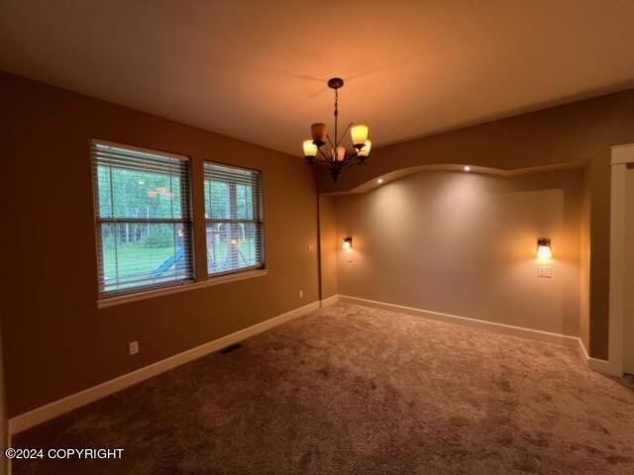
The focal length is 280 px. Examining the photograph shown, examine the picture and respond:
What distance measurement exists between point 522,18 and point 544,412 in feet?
8.85

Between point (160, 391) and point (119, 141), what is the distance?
7.59 ft

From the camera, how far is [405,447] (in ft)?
5.97

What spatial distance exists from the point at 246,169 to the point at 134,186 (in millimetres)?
1363

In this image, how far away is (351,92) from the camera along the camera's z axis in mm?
2410

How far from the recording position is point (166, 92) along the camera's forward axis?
2.35m

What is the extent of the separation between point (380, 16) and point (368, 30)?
120 millimetres

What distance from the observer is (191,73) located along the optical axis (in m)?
2.09

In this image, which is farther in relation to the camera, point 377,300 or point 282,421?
point 377,300

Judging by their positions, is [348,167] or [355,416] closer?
[355,416]

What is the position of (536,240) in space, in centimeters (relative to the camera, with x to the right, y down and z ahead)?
(261, 4, 330)

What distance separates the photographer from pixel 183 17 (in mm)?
1536

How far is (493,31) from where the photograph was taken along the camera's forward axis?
66.6 inches

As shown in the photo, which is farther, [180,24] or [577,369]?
[577,369]

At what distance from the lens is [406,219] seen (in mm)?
4277

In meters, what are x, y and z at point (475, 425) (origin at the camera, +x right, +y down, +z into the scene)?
(1.15, 1.36, 2.01)

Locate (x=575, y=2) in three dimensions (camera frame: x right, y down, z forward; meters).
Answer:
(1.37, -1.25, 1.48)

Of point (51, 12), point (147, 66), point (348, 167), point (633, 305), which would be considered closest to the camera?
point (51, 12)

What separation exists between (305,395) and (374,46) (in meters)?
2.72

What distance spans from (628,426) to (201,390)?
3.28 meters

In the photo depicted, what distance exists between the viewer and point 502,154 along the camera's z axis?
3.11m

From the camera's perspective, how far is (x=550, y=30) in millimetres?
1687

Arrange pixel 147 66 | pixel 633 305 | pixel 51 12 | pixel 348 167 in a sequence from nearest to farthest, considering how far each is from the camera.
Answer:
pixel 51 12 < pixel 147 66 < pixel 633 305 < pixel 348 167
